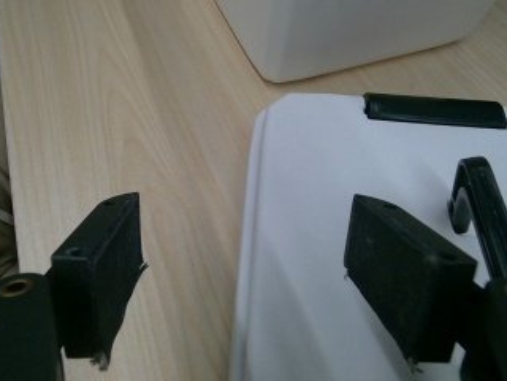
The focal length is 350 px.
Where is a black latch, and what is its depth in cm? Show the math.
Location: (436, 110)
Opposite edges: (364, 106), (505, 115)
Span in the image = sqrt((505 - 364)^2 + (115 - 106)^2) = 141 px
True span ≈ 7.0 cm
Depth = focal length * true span / span in the image = 350 * 7.0 / 141 = 17.4 cm
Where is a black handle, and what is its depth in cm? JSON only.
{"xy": [480, 202], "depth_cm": 10.2}
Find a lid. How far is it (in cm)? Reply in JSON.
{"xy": [350, 159], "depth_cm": 16.6}
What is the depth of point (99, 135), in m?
0.210
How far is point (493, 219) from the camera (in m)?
0.091
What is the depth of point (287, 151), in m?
0.169
